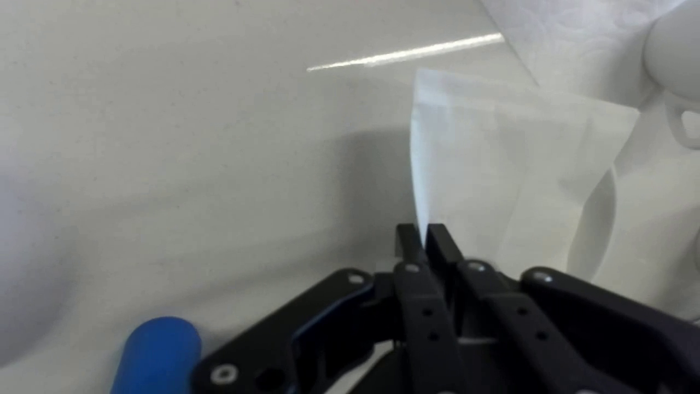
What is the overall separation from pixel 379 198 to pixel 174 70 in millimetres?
97

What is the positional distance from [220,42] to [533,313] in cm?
13.3

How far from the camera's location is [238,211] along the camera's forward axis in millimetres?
164

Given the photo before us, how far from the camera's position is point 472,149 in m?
0.182

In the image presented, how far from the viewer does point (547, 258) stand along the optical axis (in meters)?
0.228

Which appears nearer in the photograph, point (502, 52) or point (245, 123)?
point (245, 123)

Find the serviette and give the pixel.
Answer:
[508,164]

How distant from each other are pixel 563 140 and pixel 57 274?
8.62 inches

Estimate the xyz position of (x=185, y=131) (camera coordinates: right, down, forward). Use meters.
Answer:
(-0.062, -0.025, 0.149)

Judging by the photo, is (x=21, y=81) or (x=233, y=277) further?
(x=233, y=277)

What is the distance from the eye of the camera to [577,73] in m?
0.200

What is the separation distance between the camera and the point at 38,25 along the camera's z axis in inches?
4.99

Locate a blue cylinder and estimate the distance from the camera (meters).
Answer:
(158, 355), 0.146 meters

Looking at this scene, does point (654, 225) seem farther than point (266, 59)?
Yes

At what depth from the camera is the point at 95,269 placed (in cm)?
15.3

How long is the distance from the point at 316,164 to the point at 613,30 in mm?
164

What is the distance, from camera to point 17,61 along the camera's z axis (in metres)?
0.128

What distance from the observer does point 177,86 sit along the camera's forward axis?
14.4 cm

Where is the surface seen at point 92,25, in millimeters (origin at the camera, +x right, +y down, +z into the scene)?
(-85, -57, 131)
